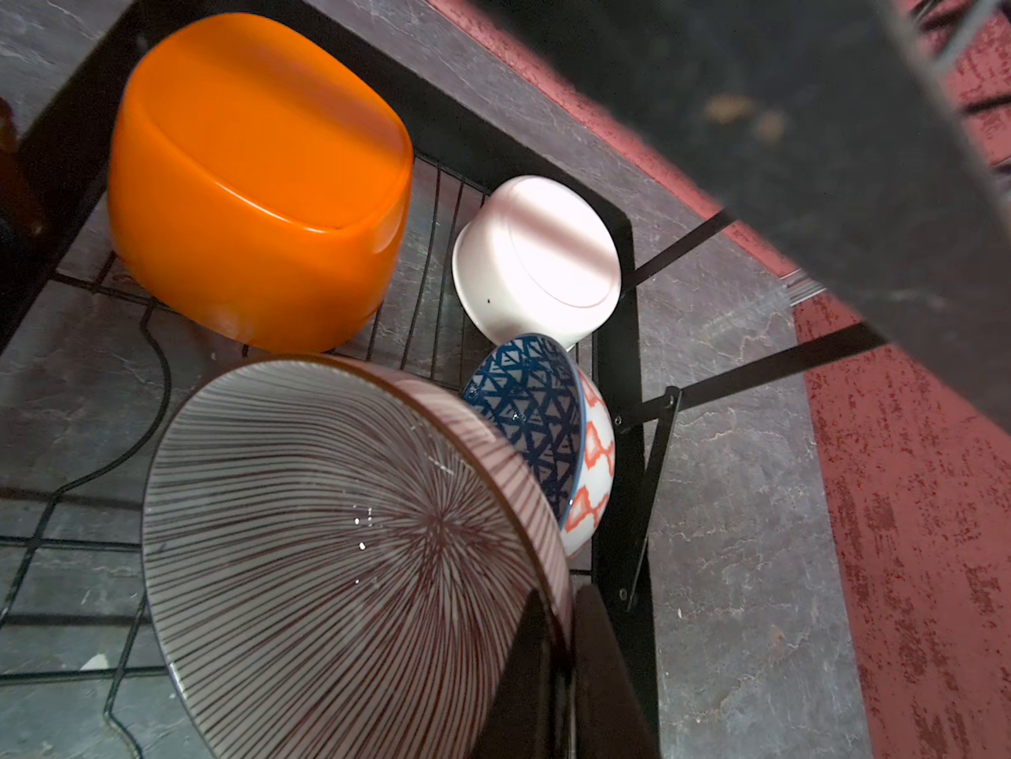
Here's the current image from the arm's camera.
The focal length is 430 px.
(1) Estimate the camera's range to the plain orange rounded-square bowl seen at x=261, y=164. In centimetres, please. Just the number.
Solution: 14.8
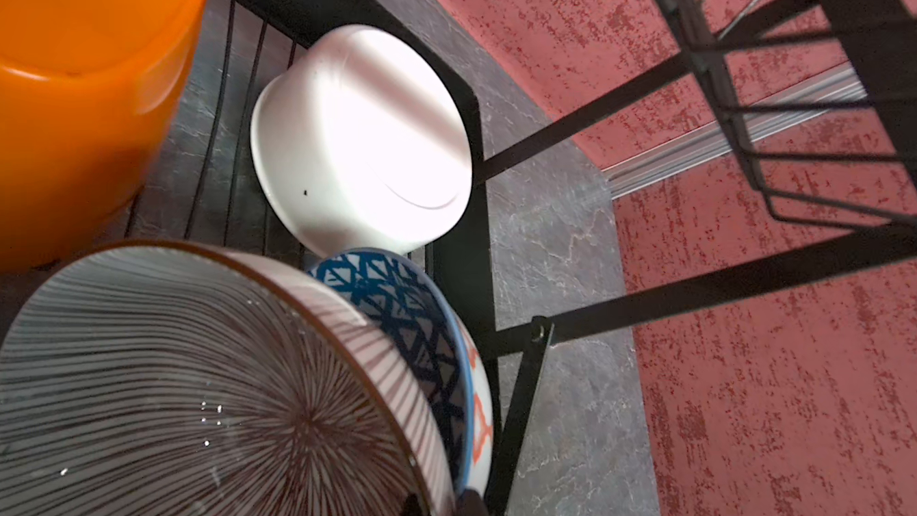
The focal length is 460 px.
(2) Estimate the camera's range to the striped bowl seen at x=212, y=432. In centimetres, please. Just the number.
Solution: 13.6
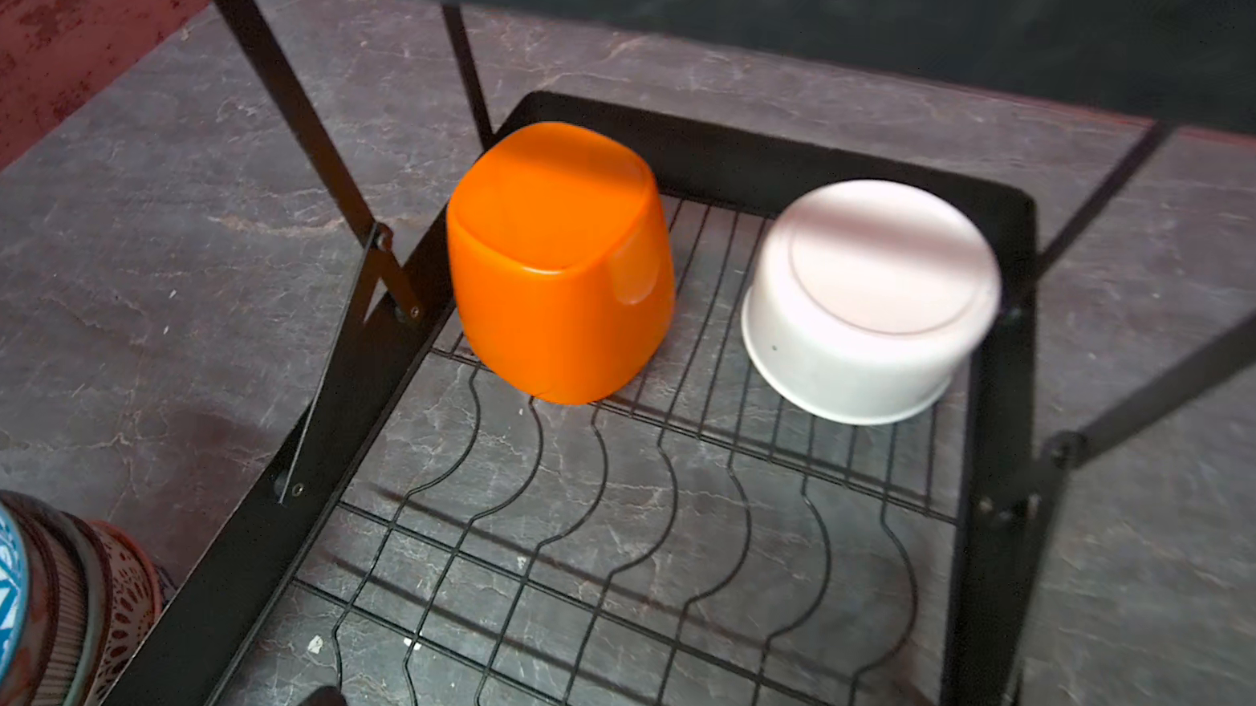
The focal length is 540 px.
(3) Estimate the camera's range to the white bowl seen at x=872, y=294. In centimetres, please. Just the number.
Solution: 23.3
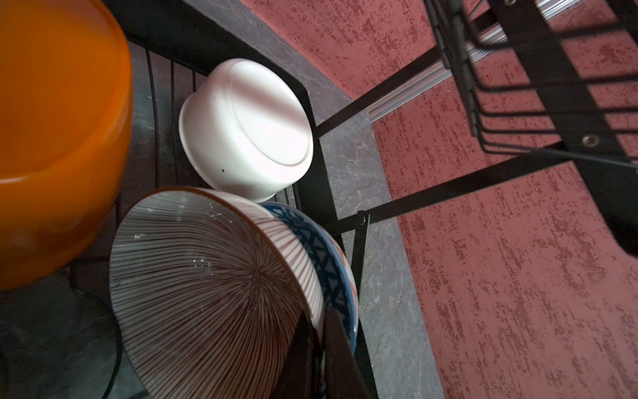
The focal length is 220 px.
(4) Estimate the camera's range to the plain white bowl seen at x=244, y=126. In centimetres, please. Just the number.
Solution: 15.4
